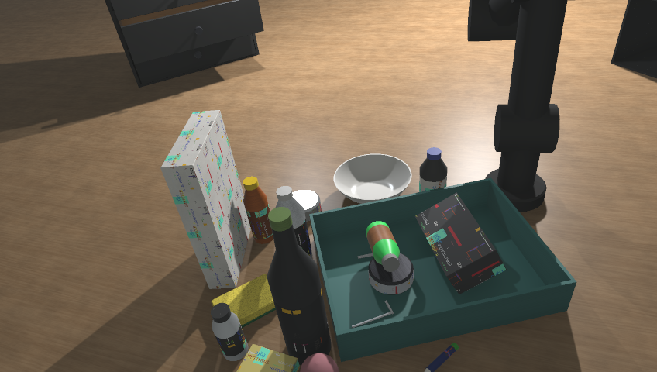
> In this picture, how far from the camera is the bottle at [297, 291]?
63.3 cm
> is the can at [391, 279] further away than 30 cm from cam
Yes
> Find the distance between the point at [204, 254] and the camera.
84.2 cm
